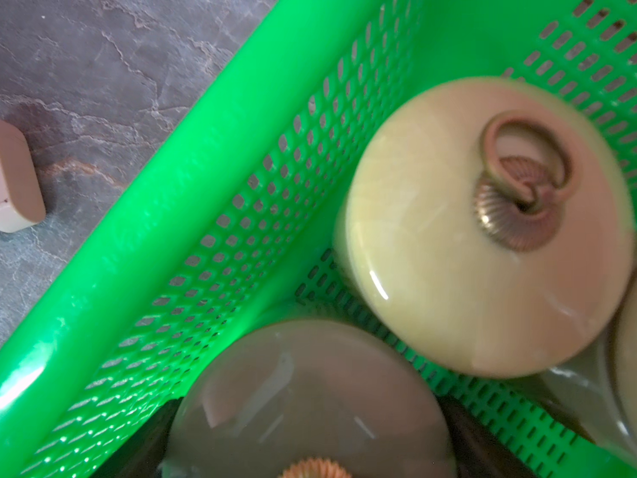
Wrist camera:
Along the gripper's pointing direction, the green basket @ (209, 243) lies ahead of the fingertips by 1.0 inches.
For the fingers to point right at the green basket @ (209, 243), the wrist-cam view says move up.
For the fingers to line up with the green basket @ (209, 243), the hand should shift 1.3 inches to the left.
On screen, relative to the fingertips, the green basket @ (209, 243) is higher.
